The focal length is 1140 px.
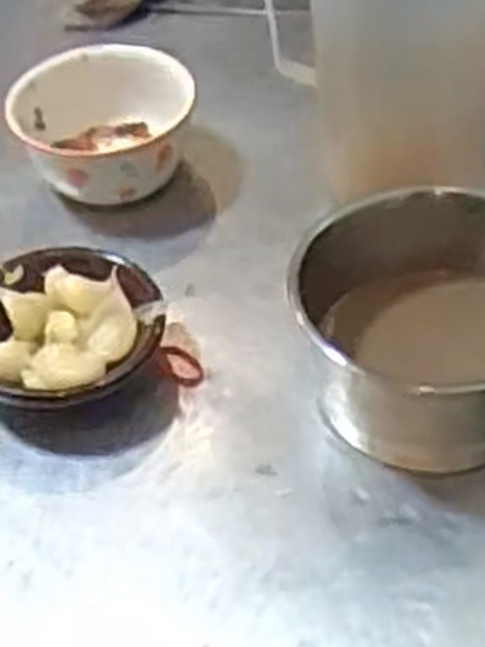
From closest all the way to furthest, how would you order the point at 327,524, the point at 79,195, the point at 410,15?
the point at 327,524 < the point at 410,15 < the point at 79,195

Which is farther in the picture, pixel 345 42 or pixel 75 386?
pixel 345 42

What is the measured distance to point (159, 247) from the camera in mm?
774

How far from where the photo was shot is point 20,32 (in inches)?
38.37

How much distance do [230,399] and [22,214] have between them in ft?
0.74

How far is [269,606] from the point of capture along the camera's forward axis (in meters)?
0.57

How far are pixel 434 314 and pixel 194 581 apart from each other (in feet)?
0.72

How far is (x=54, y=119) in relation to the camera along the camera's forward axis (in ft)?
2.74

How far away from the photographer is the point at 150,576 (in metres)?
0.58

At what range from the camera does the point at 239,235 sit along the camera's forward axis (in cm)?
77.0

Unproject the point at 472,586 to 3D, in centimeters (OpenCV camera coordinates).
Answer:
(11.5, 13.1, 56.5)

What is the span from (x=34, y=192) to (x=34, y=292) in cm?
14.4

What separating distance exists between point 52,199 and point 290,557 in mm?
349

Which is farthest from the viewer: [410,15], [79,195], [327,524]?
[79,195]

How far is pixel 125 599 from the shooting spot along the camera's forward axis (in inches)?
22.74

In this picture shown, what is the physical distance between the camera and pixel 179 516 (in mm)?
611

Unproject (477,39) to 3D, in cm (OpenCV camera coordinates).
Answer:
(14.8, -17.8, 70.9)

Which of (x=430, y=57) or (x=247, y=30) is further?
(x=247, y=30)

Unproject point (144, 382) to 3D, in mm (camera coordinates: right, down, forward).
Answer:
(-58, 35, 684)

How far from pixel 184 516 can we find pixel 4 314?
177 millimetres

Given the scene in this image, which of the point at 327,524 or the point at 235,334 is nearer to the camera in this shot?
the point at 327,524

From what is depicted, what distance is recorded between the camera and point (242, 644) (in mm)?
555

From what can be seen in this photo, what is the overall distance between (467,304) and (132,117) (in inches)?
11.84
